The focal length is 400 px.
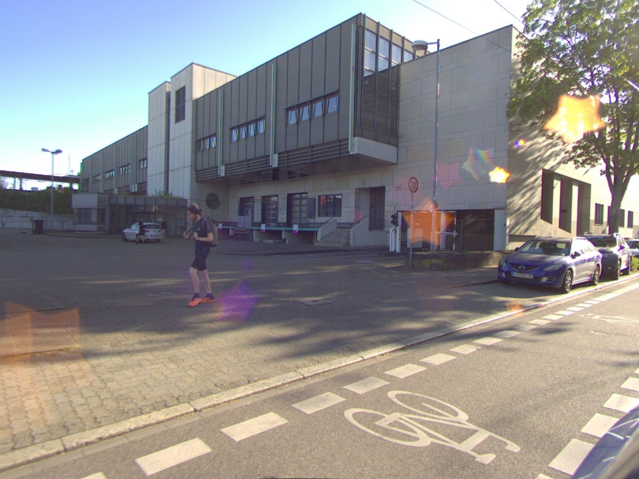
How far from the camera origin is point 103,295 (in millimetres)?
7335

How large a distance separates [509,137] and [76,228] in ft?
125

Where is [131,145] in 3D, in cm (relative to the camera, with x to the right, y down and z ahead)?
(-2548, -1220, 5239)

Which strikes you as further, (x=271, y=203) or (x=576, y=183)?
(x=271, y=203)

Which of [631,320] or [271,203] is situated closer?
[631,320]

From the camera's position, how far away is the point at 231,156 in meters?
33.4

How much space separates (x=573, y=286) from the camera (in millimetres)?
12066

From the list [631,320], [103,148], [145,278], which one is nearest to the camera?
[631,320]

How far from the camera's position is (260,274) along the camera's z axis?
11.2m

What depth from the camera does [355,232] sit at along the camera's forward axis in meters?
24.2

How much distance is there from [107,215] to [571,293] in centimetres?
3867

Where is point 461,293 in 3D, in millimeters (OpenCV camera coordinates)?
(3407, 1244, 9751)

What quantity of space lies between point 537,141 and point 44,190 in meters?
72.7

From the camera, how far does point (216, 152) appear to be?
116 ft

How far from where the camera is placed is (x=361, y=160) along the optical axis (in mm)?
27925

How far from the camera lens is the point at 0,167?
67.7 m

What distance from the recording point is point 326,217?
99.9ft

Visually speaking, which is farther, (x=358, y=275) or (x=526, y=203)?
(x=526, y=203)

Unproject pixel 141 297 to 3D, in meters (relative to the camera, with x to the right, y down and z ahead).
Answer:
(-3.31, 1.04, 7.22)

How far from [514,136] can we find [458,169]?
3468 millimetres

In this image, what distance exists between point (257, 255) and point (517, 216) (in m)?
13.9

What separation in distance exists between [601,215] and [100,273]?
36.2 m

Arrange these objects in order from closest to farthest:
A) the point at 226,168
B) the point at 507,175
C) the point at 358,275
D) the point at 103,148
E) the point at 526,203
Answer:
the point at 358,275
the point at 507,175
the point at 526,203
the point at 226,168
the point at 103,148
